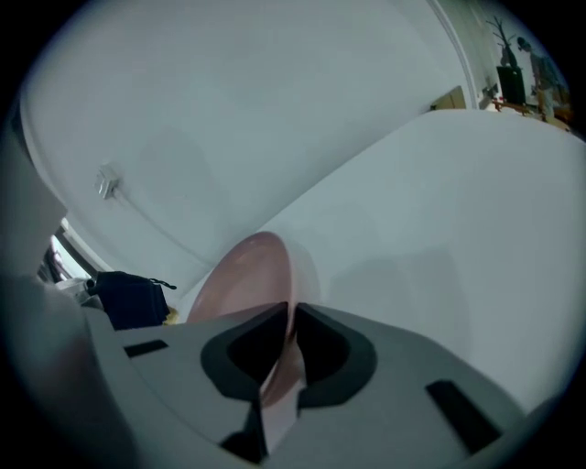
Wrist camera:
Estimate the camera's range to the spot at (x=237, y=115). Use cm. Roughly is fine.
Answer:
around 27 cm
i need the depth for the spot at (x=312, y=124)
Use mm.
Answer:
around 325 mm
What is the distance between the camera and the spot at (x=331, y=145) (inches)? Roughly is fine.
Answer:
around 14 in
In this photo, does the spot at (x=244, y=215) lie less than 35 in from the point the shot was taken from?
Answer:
yes
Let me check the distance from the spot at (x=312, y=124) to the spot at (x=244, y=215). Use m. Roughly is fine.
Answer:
around 0.34 m
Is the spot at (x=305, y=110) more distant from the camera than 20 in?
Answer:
no
